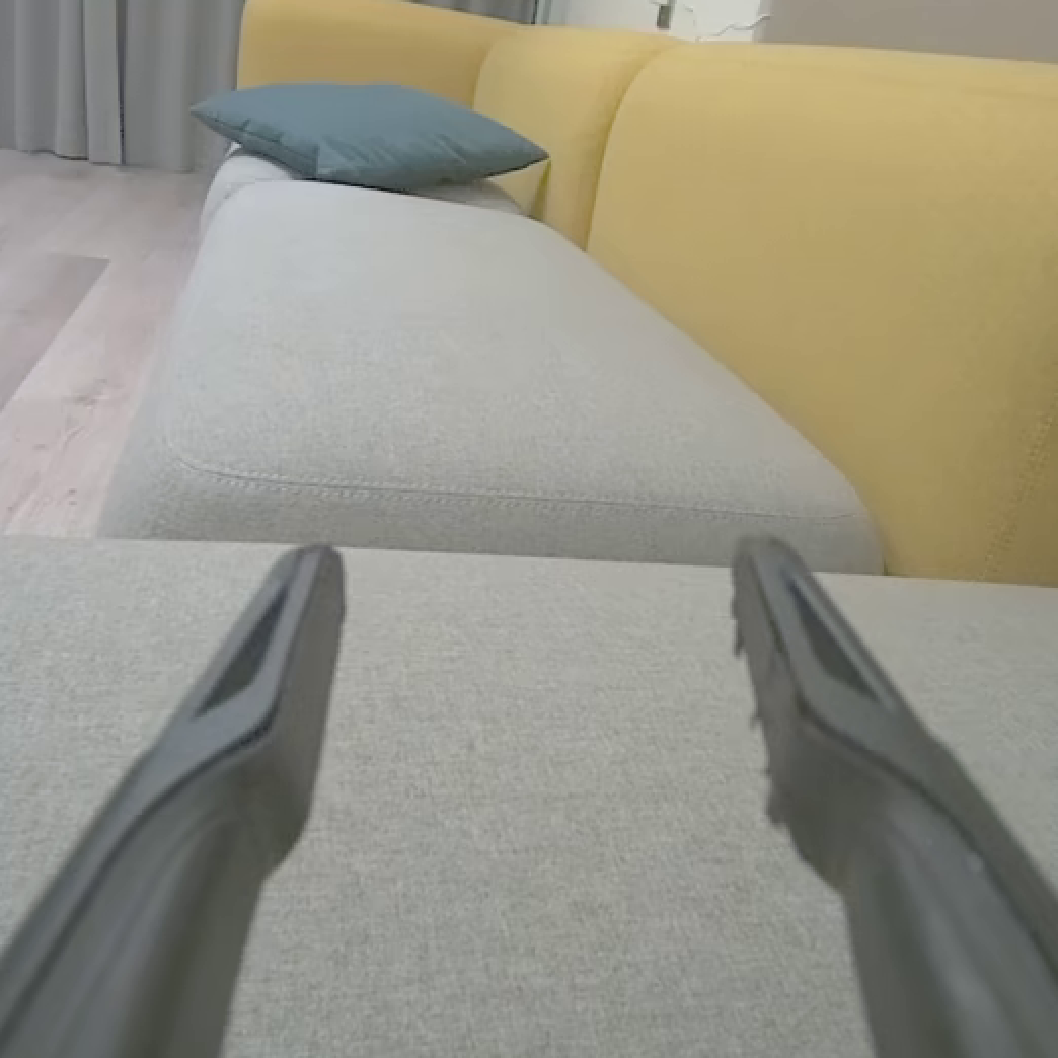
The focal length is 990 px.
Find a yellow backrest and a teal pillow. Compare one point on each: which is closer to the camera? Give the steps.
Yellow backrest: at (1048, 276), depth ≈ 67.6 cm
Teal pillow: at (382, 134), depth ≈ 166.5 cm
Depths: 67.6 < 166.5
Answer: yellow backrest
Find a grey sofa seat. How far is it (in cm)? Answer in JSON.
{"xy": [418, 394], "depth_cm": 72.2}
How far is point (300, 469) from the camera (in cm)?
63.4
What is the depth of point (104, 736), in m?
0.320
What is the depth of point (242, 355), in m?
0.754
